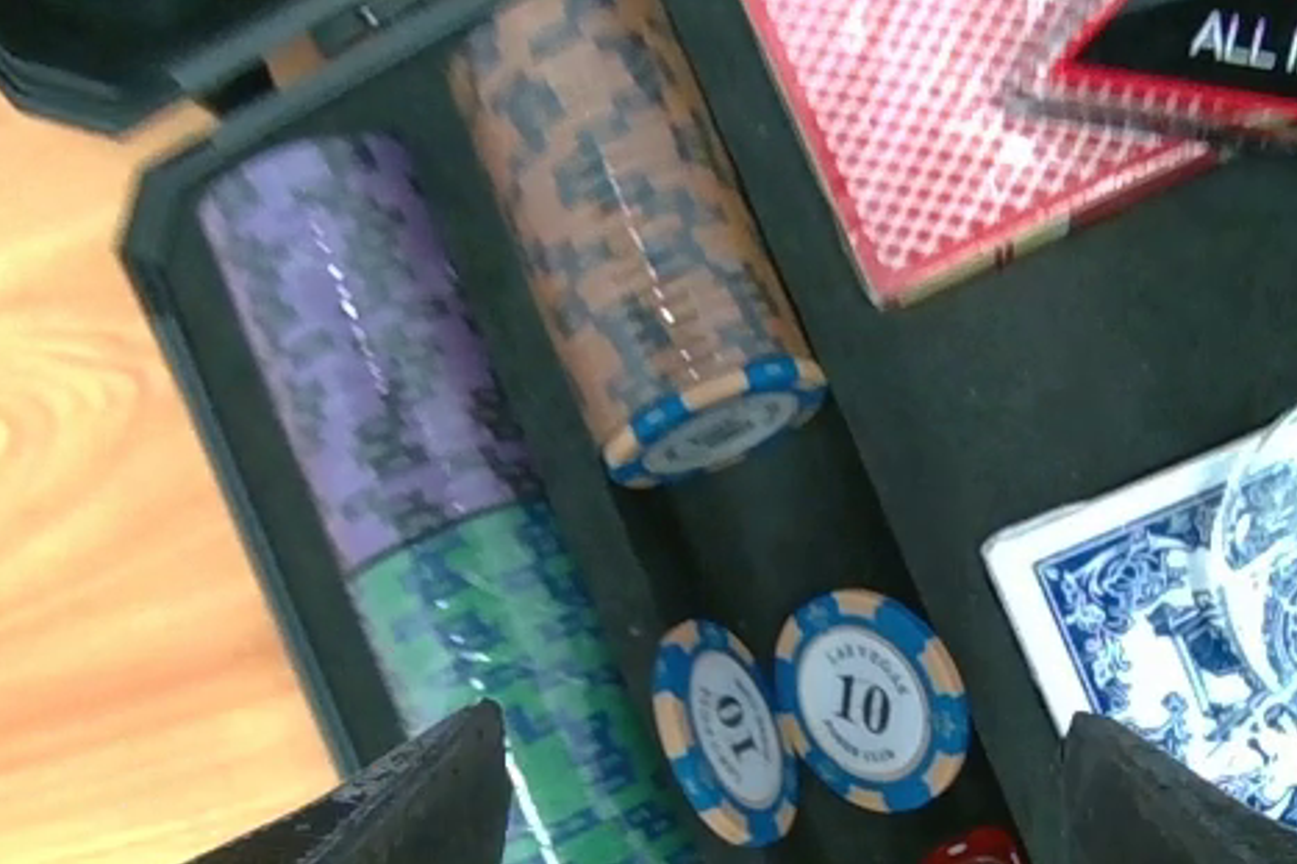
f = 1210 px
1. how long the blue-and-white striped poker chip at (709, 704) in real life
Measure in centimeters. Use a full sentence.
The actual length of the blue-and-white striped poker chip at (709, 704) is close to 3.9 centimetres.
